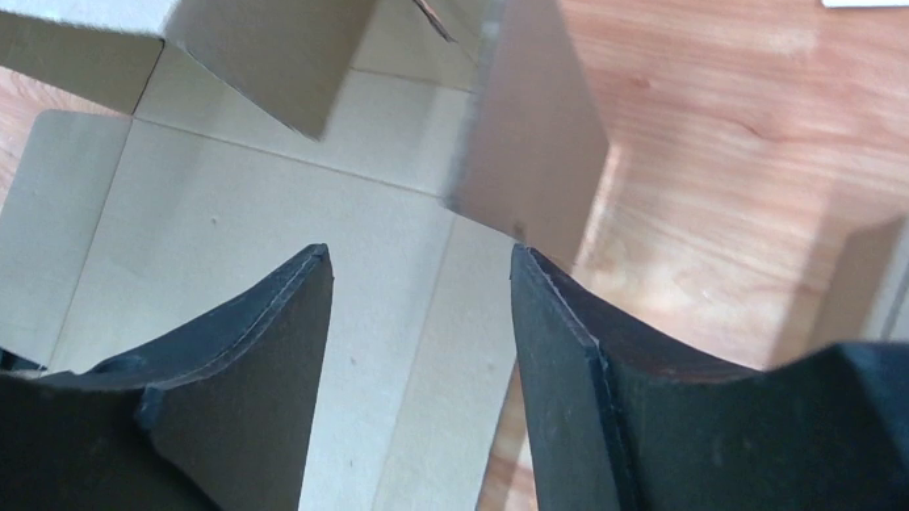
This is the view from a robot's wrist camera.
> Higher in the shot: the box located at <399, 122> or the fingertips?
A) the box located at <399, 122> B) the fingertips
A
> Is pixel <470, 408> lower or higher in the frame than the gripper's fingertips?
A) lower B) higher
A
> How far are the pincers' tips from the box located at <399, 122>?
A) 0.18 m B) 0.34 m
A
